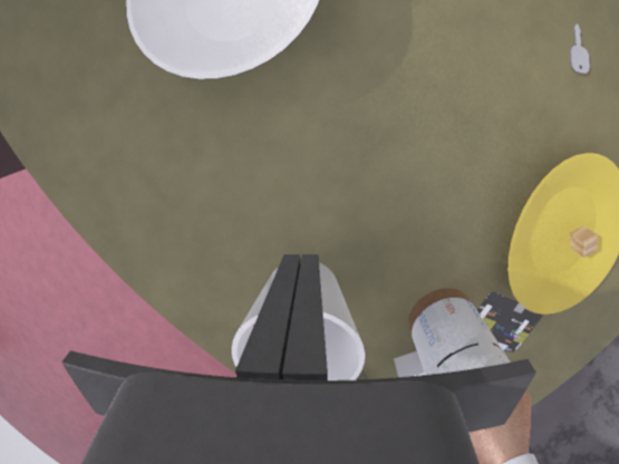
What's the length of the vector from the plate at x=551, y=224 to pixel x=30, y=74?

0.472 meters.

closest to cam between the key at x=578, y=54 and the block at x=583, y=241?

The key.

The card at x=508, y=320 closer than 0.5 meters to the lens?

Yep.

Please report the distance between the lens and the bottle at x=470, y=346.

0.183 meters.

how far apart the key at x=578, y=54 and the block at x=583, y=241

0.156 meters.

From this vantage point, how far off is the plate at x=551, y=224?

0.220 meters.

